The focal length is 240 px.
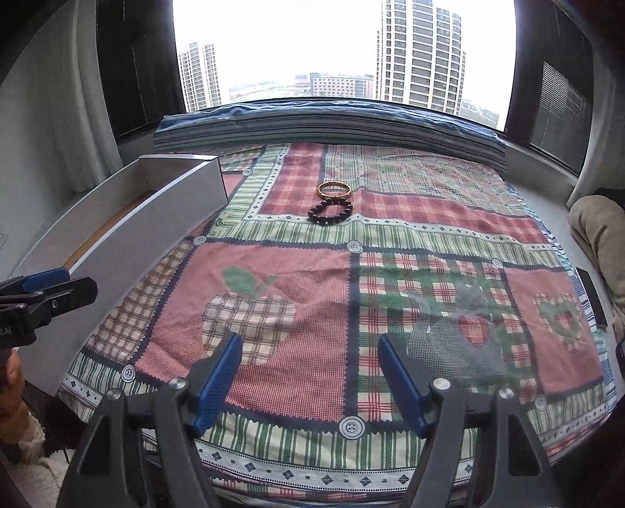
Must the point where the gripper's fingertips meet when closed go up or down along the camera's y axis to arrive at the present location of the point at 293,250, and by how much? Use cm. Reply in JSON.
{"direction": "up", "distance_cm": 6.4}

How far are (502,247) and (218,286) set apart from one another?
47.2cm

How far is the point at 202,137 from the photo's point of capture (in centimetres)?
64.1

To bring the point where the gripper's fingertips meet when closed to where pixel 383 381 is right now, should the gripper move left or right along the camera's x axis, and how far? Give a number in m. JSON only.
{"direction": "right", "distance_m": 0.072}

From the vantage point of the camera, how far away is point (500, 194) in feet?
1.494

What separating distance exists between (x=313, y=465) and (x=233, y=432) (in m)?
0.078

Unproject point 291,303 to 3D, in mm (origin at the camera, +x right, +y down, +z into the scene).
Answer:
(-20, 39, 278)

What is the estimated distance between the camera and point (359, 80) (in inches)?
23.88

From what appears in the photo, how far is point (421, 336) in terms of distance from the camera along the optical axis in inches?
9.33

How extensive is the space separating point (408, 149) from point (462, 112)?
14.19 inches

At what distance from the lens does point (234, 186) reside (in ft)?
1.578

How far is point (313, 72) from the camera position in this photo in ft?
2.004

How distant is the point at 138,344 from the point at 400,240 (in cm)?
39.3

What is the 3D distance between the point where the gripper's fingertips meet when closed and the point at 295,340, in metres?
0.125

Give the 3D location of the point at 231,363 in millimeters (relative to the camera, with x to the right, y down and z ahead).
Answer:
(-35, 42, 99)

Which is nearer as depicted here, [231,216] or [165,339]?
[165,339]

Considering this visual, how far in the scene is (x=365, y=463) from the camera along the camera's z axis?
6.06 inches

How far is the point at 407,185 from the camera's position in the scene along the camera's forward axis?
1.525ft

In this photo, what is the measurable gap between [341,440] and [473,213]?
46.0cm

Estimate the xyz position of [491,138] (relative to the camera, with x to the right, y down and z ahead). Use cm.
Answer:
(57.5, -41.5, 50.6)

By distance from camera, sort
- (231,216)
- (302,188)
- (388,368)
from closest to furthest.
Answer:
1. (388,368)
2. (231,216)
3. (302,188)

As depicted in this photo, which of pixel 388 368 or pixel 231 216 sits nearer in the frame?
pixel 388 368

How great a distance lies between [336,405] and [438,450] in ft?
0.567

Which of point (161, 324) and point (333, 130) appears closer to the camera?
point (161, 324)

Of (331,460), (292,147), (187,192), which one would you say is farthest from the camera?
(292,147)

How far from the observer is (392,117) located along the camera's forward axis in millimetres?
546

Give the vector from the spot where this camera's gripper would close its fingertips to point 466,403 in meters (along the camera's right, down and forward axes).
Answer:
(0.050, 0.007, -0.072)
